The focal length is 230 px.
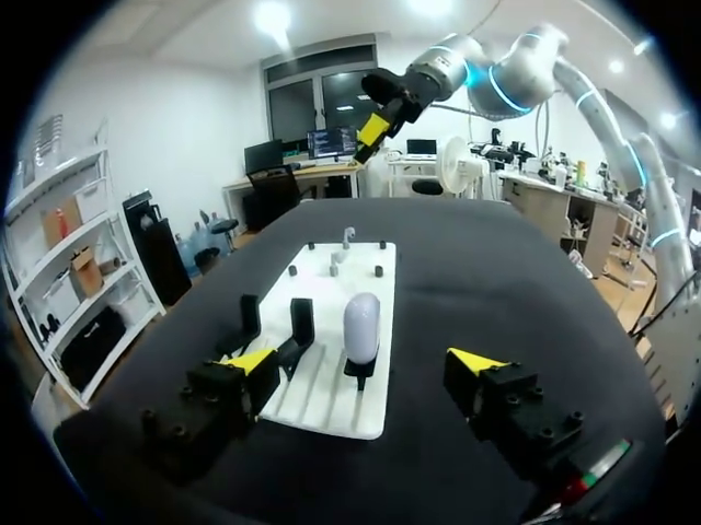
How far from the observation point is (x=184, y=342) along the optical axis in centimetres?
20.7

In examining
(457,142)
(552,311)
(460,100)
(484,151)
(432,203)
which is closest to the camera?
(552,311)

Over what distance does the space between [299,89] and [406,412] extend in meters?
3.540

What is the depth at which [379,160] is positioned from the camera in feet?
8.164

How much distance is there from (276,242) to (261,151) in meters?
2.617

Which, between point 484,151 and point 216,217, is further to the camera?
point 216,217

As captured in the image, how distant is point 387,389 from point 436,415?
4.3cm

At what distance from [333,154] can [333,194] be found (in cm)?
47.3

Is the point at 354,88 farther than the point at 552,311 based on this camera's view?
Yes

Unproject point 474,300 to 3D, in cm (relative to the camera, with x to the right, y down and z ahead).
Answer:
(13.2, 3.8, 24.3)

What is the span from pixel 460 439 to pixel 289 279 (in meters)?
0.273

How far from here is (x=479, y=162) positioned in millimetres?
956

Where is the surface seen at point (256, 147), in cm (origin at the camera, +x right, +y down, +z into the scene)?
(-129.4, -150.1, 237.7)

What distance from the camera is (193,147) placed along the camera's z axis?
1.757 m

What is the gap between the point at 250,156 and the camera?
2.427 m

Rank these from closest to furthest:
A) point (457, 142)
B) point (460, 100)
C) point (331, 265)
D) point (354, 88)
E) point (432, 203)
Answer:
point (331, 265) < point (432, 203) < point (457, 142) < point (460, 100) < point (354, 88)

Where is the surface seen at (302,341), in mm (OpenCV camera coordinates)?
(-52, 67, 195)

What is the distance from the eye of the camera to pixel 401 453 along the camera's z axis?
0.114 metres

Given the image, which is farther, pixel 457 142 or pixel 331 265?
pixel 457 142

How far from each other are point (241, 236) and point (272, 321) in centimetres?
285.1

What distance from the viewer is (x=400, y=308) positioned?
24.5cm

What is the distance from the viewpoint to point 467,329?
0.206m

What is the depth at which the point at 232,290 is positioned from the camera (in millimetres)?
302
